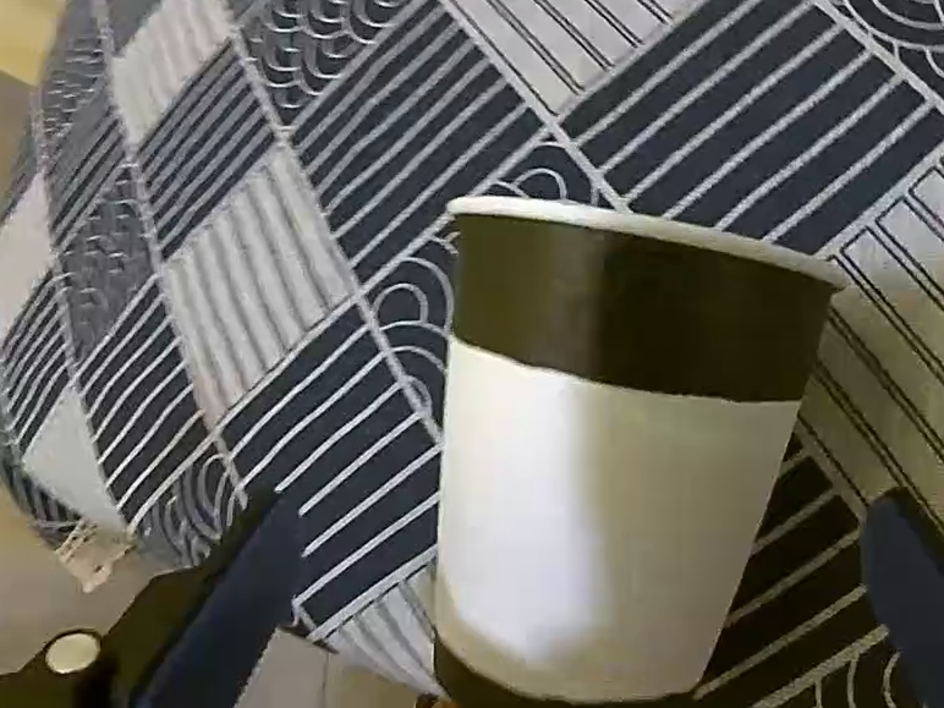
### To look directly at the black-and-white cup, should a person sharing the camera's viewpoint turn right or left?
right

### With 12 o'clock as straight ahead, which is closer to the direction of the black-and-white cup for a viewer at the camera looking where it looks: 3 o'clock or 9 o'clock?
3 o'clock

